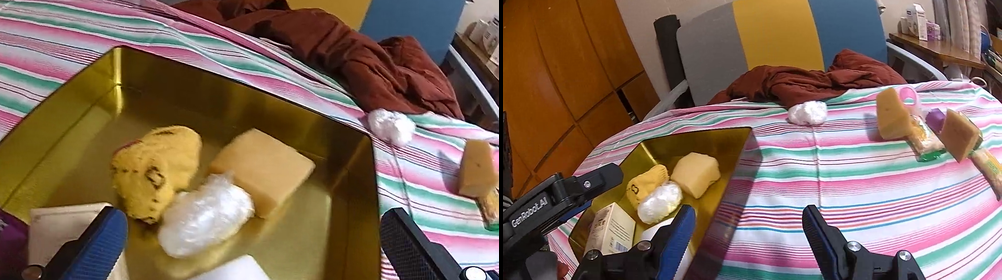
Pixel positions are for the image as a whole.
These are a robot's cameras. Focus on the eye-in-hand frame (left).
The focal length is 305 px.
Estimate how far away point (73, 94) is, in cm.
23.5
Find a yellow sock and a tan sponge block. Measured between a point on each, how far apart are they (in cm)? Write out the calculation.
Yellow sock: at (154, 167), depth ≈ 18.7 cm
Tan sponge block: at (264, 167), depth ≈ 23.6 cm
Gap in the image plane ≈ 7.2 cm
Depth gap = 23.6 − 18.7 = 4.9 cm
Total distance = √(gap in the image plane² + depth gap²) = √(7.2² + 4.9²) = 8.7 cm
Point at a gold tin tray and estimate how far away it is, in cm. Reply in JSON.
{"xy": [92, 89], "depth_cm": 26.2}
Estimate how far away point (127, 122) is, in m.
0.277
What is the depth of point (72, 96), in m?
0.234
